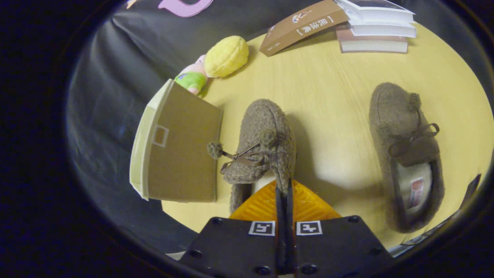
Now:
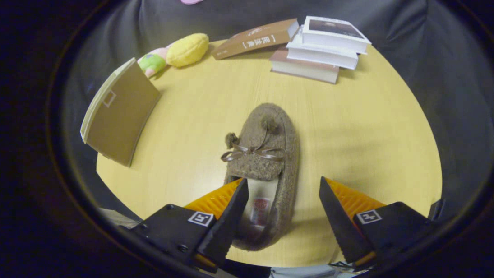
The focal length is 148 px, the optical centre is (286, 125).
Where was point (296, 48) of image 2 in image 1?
[359, 25]
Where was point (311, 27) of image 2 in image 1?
[355, 3]
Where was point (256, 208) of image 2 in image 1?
[414, 190]
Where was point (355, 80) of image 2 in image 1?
[417, 47]
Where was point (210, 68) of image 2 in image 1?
[266, 66]
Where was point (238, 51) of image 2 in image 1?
[293, 41]
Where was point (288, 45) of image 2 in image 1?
[350, 23]
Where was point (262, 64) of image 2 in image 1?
[327, 48]
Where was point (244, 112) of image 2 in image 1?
[346, 99]
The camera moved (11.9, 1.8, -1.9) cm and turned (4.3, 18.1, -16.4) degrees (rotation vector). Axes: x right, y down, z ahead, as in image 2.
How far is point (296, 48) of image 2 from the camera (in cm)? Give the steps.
In image 1: (359, 25)
Lens distortion: too large to triangulate
Depth by eye ≈ 29.8 cm
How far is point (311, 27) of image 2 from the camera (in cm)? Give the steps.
In image 1: (355, 3)
Lens distortion: too large to triangulate
Depth by eye ≈ 30.8 cm
